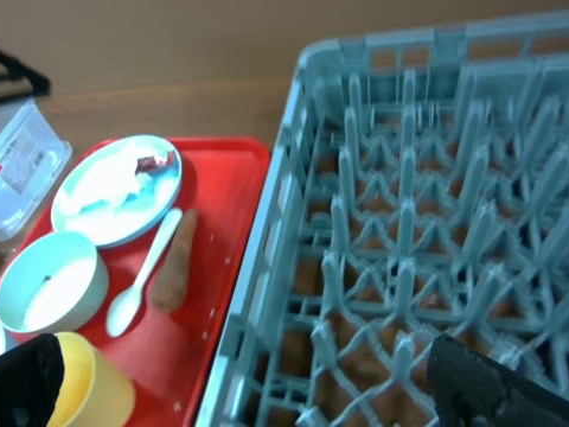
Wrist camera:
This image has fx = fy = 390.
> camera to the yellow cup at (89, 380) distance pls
27.3 centimetres.
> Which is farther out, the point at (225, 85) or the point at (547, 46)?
The point at (225, 85).
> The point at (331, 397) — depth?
30.9 centimetres.
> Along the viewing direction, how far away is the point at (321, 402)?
30.9 centimetres.
